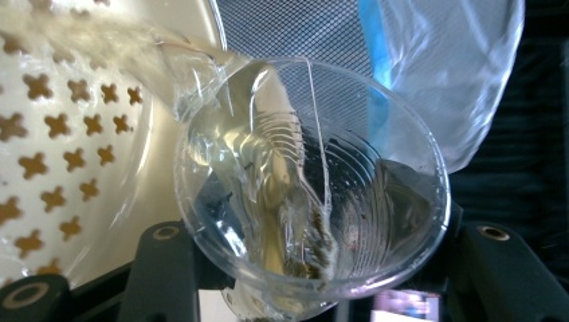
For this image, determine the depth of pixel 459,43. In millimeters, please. About 195 mm
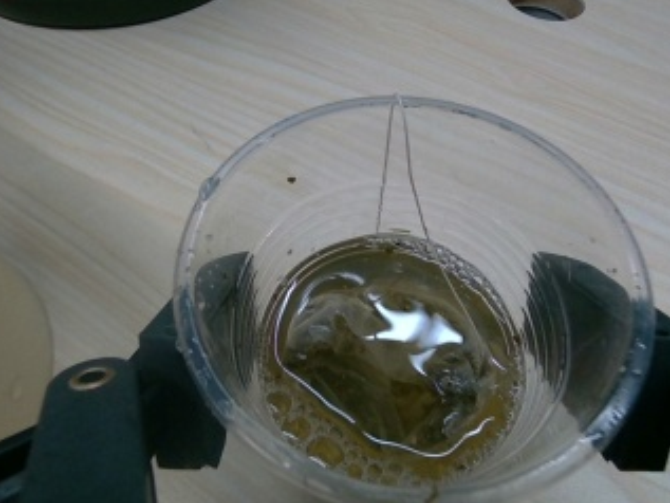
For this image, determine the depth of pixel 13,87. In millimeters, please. About 236 mm
